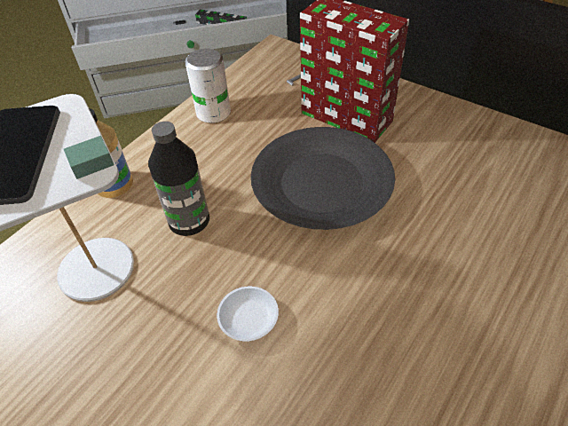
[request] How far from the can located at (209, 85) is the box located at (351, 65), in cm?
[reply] About 25.0 centimeters.
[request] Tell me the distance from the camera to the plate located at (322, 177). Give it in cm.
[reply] The plate located at (322, 177) sits about 84.0 centimeters away.
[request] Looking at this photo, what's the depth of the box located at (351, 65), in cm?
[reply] It's roughly 81.3 centimeters from the lens.
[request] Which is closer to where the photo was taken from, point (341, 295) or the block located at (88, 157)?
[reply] The nearer one is the block located at (88, 157).
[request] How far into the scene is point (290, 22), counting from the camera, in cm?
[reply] It's about 119.8 centimeters away.
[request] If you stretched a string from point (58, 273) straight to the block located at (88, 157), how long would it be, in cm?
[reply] About 27.6 centimeters apart.
